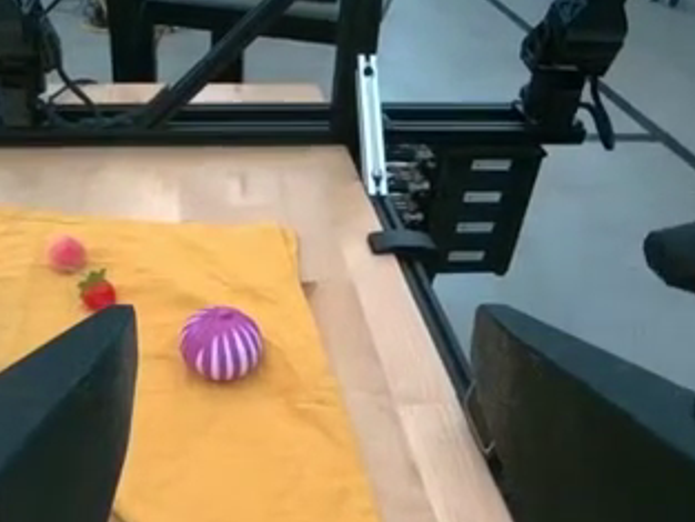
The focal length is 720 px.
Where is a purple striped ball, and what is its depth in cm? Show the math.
Pixel: (223, 343)
Edges: (180, 344), (260, 344)
Apparent size = 260 - 180 = 80 px
Real size ~ 5.4 cm
Distance from the camera = focal length * real size / apparent size = 720 * 5.4 / 80 = 48.6 cm
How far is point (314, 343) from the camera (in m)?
0.523
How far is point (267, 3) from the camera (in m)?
0.741
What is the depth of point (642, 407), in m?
0.072
